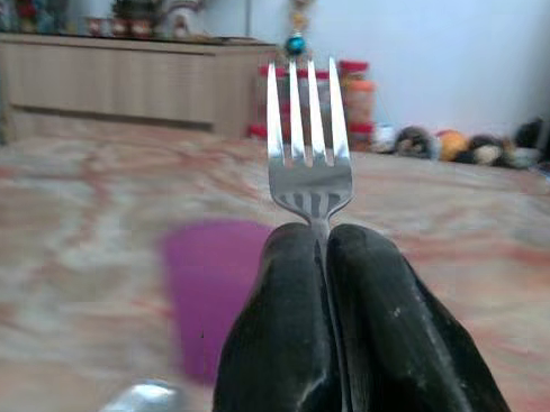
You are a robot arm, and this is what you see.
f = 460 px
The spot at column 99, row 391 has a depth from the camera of 25.3 cm.
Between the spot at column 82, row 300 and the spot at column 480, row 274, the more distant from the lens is the spot at column 480, row 274.
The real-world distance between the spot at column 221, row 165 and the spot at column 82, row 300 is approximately 40.6 cm.
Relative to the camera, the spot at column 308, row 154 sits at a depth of 13.5 cm.
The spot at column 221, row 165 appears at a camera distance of 71.5 cm.
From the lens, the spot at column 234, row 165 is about 71.8 cm away.
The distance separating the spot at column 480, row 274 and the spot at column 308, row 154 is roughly 34.5 cm.
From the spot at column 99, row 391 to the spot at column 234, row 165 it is 49.6 cm.
